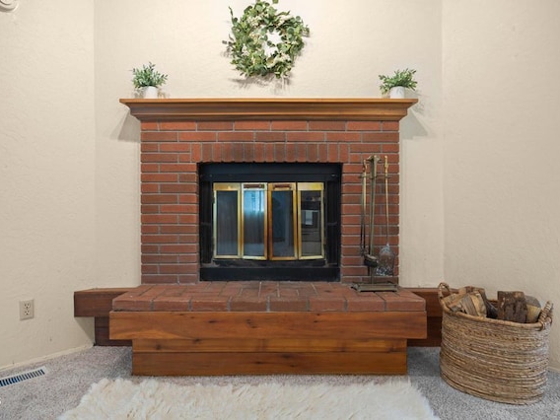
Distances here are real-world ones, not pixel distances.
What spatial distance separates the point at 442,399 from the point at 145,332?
1.37 meters

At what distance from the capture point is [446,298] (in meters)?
1.66

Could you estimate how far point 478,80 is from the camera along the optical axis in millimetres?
1911

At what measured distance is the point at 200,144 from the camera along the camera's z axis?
195 centimetres

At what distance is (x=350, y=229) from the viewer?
1.99 meters

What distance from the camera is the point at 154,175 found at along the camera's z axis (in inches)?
76.6

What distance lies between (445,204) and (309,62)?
1.20m

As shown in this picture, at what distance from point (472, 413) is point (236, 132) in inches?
69.6

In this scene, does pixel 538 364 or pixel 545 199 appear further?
pixel 545 199

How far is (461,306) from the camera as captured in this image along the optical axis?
61.5 inches

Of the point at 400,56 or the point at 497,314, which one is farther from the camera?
the point at 400,56

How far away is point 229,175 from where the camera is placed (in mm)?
2049

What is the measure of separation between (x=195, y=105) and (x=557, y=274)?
2.12 m

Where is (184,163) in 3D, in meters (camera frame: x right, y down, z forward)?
(-0.57, -0.28, 1.95)

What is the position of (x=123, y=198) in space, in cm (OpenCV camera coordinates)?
(-95, -7, 197)

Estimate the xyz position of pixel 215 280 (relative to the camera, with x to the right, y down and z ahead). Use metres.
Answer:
(-0.40, 0.44, 2.04)

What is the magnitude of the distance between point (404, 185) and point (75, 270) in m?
2.03

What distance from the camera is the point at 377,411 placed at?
1.34 meters

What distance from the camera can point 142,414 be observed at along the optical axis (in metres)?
1.29

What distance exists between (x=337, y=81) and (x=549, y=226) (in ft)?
4.54

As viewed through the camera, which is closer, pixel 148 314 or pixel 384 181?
pixel 148 314
